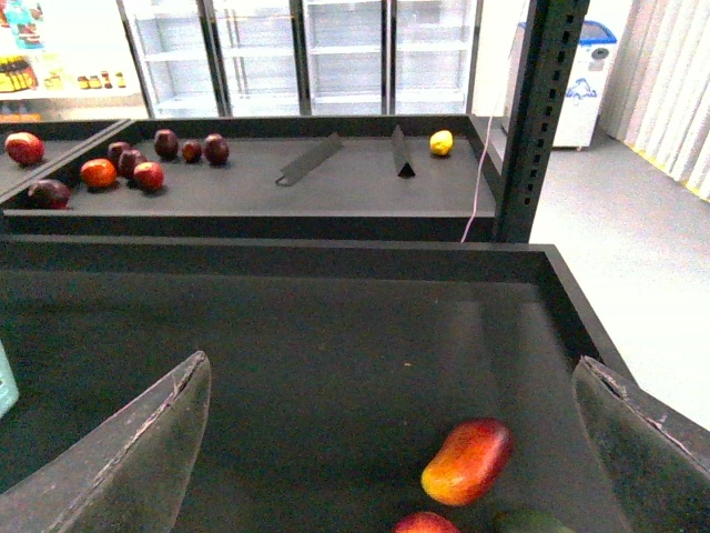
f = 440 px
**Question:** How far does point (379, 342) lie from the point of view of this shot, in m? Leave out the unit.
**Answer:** 0.688

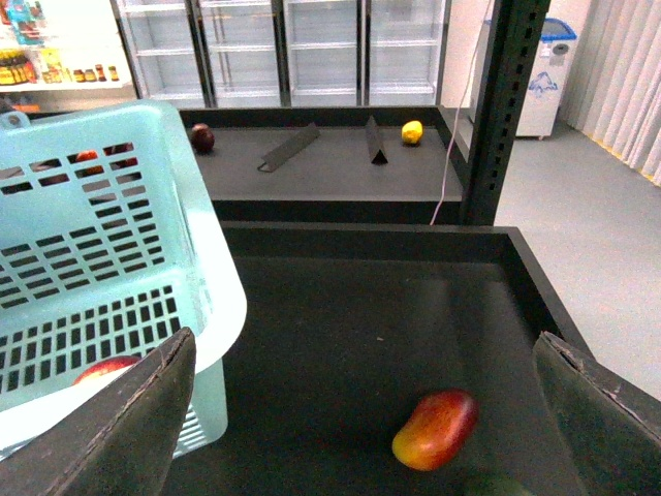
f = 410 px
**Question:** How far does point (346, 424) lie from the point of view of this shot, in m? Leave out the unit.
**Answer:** 0.520

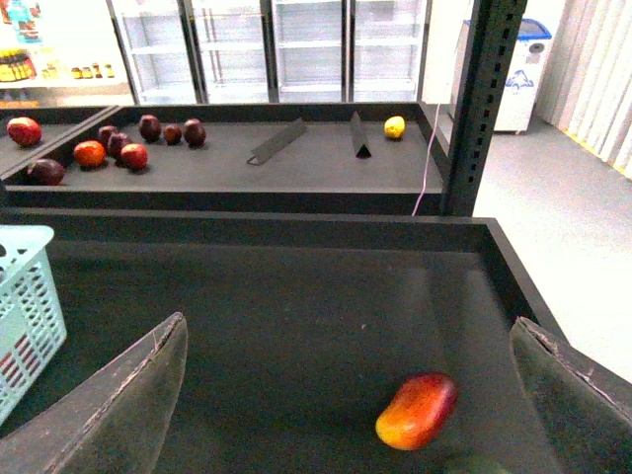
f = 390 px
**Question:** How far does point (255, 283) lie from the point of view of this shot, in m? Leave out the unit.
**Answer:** 0.735

